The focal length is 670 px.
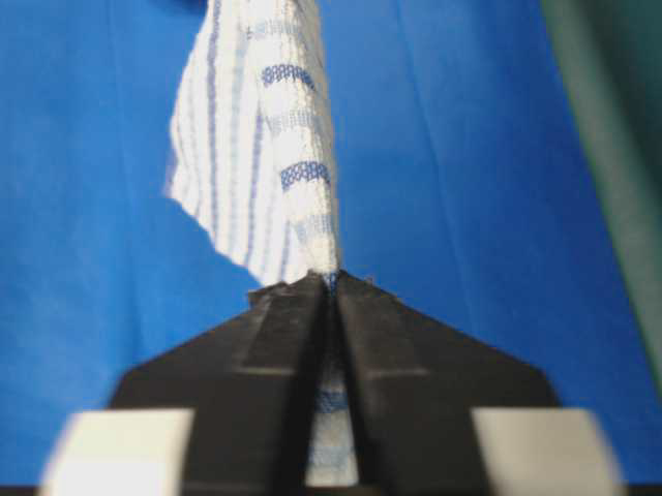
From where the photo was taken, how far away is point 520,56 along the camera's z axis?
0.685 meters

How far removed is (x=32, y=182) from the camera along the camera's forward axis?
0.566 m

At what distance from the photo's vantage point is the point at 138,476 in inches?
3.04

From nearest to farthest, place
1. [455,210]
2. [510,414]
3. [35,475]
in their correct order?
1. [510,414]
2. [35,475]
3. [455,210]

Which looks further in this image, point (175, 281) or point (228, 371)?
point (175, 281)

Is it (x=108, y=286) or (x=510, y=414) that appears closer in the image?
(x=510, y=414)

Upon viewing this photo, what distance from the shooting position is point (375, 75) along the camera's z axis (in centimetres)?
65.3

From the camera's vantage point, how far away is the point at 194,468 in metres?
0.077

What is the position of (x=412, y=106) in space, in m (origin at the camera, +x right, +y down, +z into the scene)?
(0.082, -0.145, 0.646)

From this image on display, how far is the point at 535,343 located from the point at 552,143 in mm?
204

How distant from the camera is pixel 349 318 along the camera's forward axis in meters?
0.116

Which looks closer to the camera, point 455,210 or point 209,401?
point 209,401

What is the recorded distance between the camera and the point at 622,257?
0.600 metres

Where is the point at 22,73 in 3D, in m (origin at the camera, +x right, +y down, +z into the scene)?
(-0.272, -0.164, 0.600)

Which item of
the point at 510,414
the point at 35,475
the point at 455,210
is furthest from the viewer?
the point at 455,210

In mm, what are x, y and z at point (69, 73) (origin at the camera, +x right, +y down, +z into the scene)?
(-232, -166, 606)

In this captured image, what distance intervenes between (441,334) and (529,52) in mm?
654

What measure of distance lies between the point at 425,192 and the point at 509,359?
1.753 ft

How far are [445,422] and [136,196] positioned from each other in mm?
532

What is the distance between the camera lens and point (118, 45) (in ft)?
2.043

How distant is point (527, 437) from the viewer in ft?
0.254

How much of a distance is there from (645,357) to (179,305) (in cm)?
40.1
